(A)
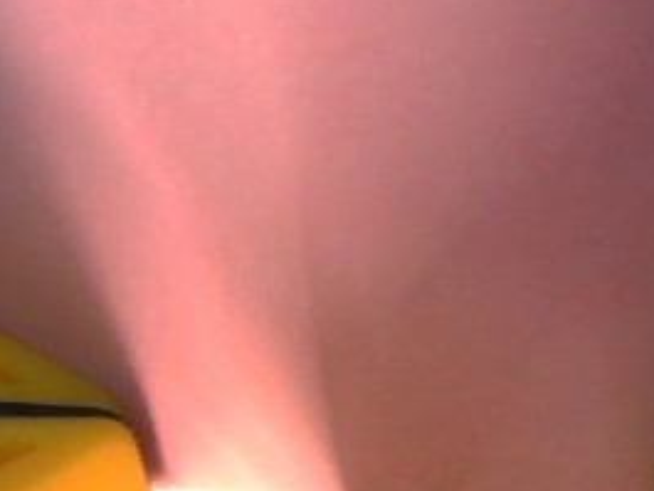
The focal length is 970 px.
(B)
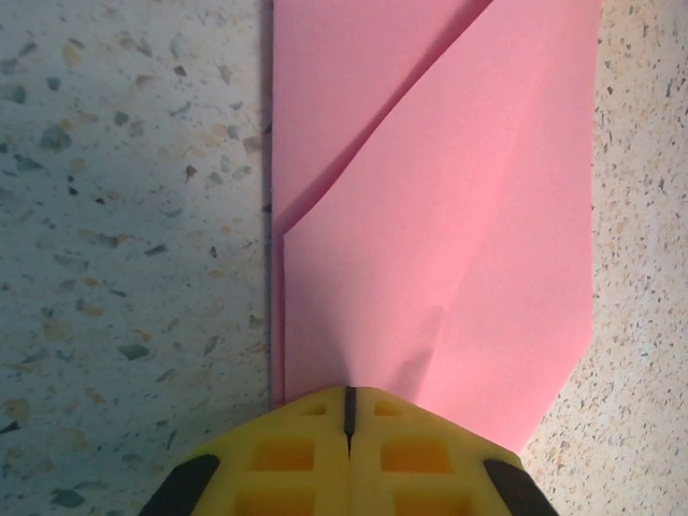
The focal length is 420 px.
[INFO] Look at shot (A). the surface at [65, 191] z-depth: 10.3 centimeters
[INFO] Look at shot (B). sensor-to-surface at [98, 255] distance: 6.5 centimeters
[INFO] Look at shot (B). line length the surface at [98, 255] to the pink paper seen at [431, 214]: 6.7 centimeters
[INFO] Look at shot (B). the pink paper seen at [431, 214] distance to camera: 9.6 centimeters
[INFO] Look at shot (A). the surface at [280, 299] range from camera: 9.3 centimeters
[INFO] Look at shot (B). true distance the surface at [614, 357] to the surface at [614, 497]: 7.1 centimeters
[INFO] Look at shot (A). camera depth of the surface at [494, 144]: 7.2 centimeters
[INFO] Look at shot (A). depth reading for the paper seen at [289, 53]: 7.9 centimeters
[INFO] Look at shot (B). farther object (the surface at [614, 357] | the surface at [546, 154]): the surface at [614, 357]
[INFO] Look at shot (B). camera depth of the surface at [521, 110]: 10.5 centimeters
